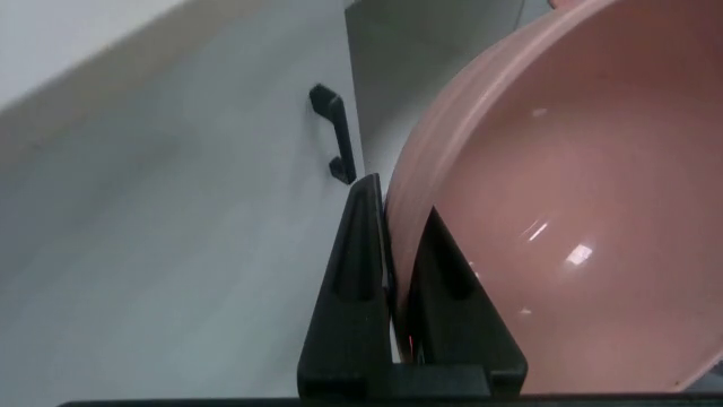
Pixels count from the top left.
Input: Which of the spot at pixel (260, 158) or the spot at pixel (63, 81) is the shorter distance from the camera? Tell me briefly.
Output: Closer: the spot at pixel (63, 81)
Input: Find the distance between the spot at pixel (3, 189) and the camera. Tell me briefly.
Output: The spot at pixel (3, 189) sits about 0.134 meters away.
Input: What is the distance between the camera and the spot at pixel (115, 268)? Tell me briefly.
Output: Roughly 0.196 meters from the viewpoint.
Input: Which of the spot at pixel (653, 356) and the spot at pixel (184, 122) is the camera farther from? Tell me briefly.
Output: That's the spot at pixel (184, 122).
